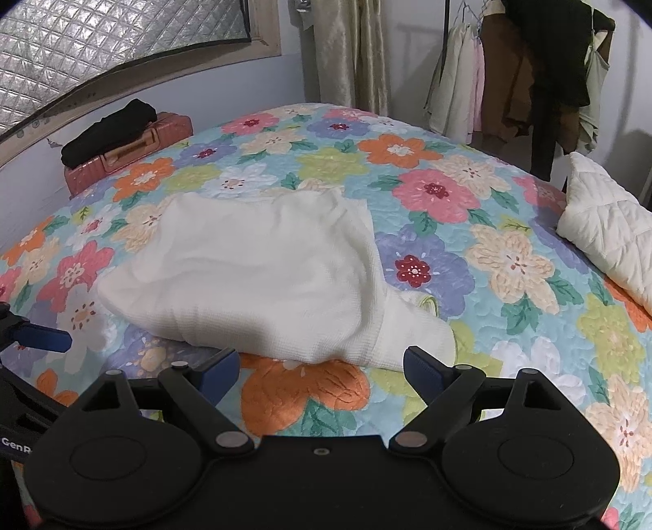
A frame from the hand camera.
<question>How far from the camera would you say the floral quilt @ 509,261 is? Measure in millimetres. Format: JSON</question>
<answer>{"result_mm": 367}</answer>
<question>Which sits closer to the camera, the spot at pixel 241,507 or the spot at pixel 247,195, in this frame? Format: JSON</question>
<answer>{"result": "spot at pixel 241,507"}</answer>
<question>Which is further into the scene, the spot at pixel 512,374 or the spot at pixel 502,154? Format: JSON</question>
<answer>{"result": "spot at pixel 502,154"}</answer>
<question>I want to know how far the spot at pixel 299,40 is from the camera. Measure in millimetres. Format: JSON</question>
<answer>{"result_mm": 1093}</answer>
